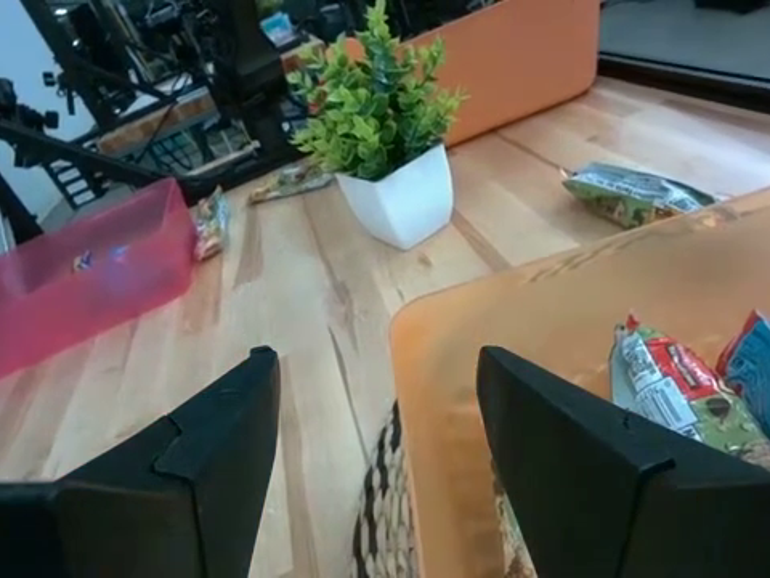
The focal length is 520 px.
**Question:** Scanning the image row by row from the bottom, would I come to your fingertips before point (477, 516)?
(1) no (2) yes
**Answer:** 1

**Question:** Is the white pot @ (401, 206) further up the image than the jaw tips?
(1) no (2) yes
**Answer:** 2

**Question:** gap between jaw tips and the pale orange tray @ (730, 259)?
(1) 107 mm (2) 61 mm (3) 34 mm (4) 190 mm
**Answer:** 4

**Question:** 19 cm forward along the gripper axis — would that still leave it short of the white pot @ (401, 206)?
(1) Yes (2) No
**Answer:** 1

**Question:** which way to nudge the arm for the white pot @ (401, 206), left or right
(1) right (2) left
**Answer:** 1

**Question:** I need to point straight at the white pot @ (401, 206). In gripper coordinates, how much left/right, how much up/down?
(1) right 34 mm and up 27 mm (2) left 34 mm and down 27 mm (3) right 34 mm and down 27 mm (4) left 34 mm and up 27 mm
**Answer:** 3

